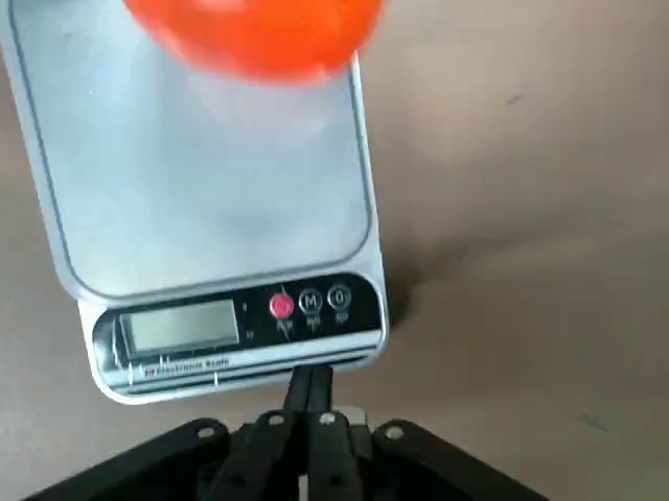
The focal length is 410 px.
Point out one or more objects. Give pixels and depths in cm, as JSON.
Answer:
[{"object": "scale", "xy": [210, 168], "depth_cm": 17.7}]

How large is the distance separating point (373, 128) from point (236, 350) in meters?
0.14

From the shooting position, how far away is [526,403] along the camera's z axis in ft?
0.81

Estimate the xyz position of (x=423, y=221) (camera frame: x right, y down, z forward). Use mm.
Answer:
(49, -19, 227)

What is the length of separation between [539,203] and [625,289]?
0.259 feet

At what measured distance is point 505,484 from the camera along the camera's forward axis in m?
0.08

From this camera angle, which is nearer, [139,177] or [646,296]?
[139,177]

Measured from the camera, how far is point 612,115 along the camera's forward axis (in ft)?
0.77

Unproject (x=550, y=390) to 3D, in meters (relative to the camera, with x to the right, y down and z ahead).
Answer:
(0.131, 0.083, 0.247)

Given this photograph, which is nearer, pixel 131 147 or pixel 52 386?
pixel 131 147

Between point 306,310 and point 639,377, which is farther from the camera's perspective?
point 639,377

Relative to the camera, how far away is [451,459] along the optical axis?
0.302ft

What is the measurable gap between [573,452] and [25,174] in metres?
0.35

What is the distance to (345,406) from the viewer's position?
0.23 meters

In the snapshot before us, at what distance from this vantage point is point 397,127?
220 millimetres

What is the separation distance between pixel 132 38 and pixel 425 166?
0.15 m

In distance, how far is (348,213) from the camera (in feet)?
0.61

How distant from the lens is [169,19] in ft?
0.45
